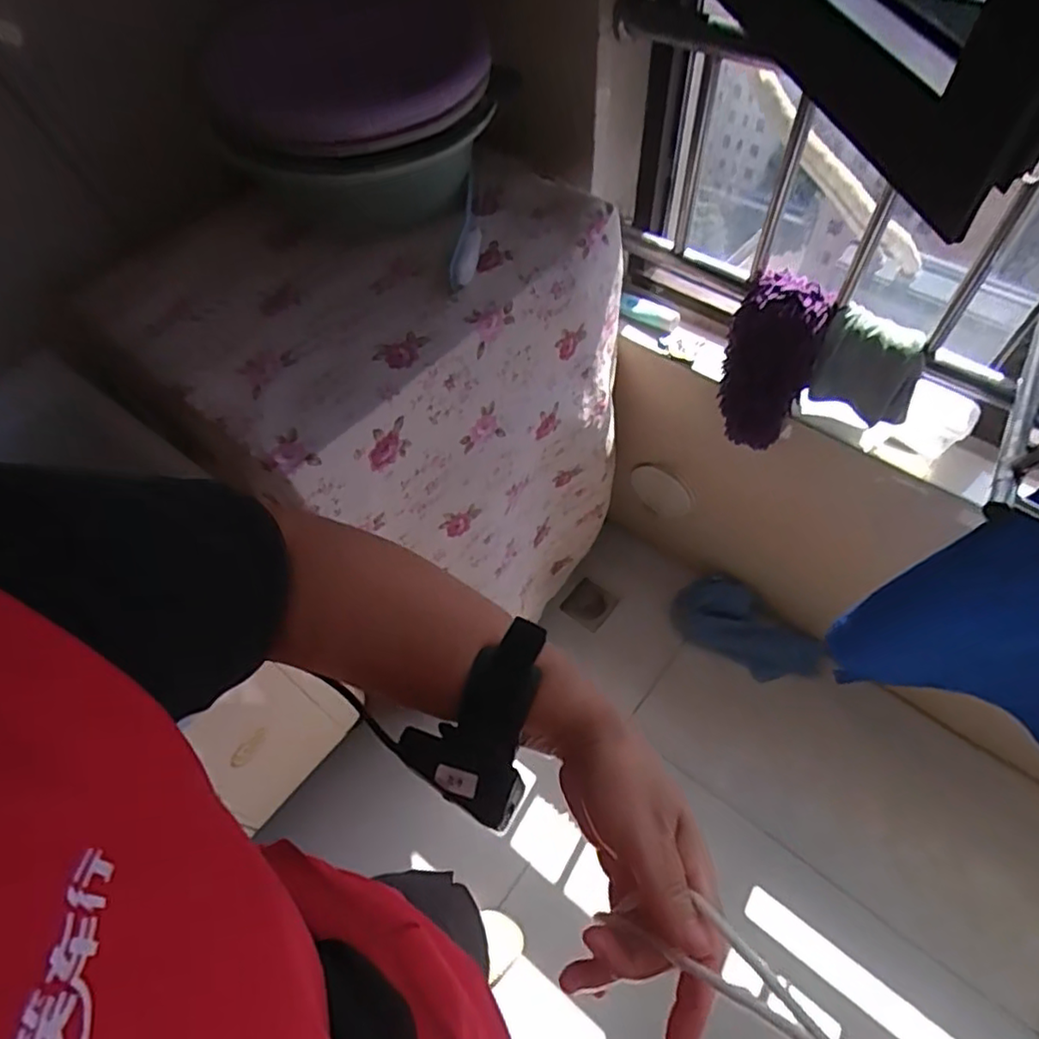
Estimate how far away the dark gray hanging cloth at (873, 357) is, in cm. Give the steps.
Edges: (820, 347), (915, 389)
True size: about 14.4 cm
Size in pixels = sqrt((915 - 820)^2 + (389 - 347)^2) = 104 px
Focal length: about 650 px
Depth = focal length * true size / size in pixels = 650 * 14.4 / 104 = 90.0 cm
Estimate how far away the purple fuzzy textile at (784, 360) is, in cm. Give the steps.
Edges: (798, 277), (734, 444)
True size: about 27.3 cm
Size in pixels = sqrt((798 - 734)^2 + (444 - 277)^2) = 179 px
Depth = focal length * true size / size in pixels = 650 * 27.3 / 179 = 99.1 cm
